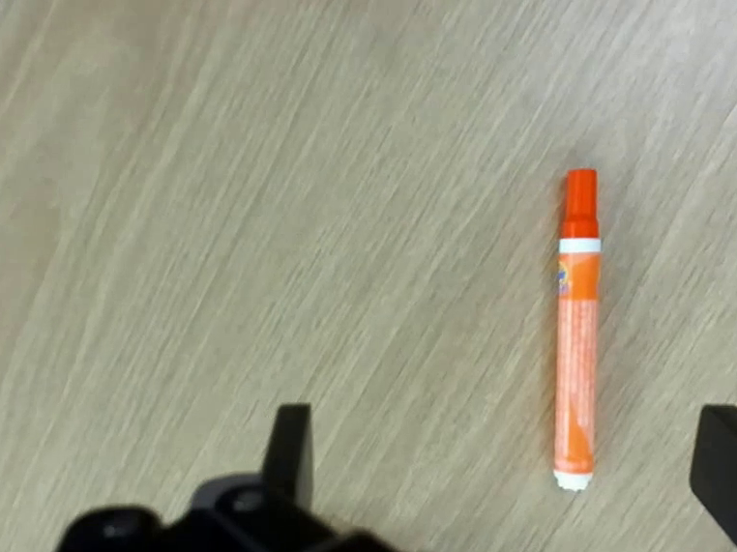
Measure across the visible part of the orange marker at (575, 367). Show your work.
Physical size ~ 13.0 cm
Opposite edges: (571, 489), (582, 169)
Apparent size = sqrt((582 - 571)**2 + (489 - 169)**2) = 320 px
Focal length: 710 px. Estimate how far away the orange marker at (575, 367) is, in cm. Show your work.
Depth = focal length * physical size / apparent size = 710 * 13.0 / 320 = 28.8 cm
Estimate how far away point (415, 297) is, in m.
0.306
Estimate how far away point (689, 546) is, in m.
0.305
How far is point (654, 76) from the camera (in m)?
0.287
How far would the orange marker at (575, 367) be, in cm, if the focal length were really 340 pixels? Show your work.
Depth = focal length * physical size / apparent size = 340 * 13.0 / 320 = 13.8 cm
